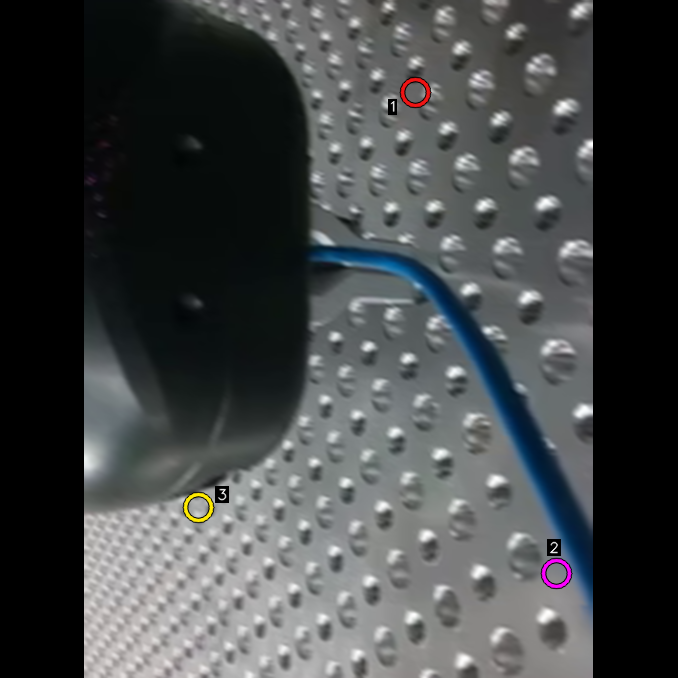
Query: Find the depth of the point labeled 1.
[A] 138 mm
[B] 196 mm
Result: [B]
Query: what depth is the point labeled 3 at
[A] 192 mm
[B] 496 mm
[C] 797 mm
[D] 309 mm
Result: [D]
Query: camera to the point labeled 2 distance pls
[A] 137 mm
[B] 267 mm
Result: [A]
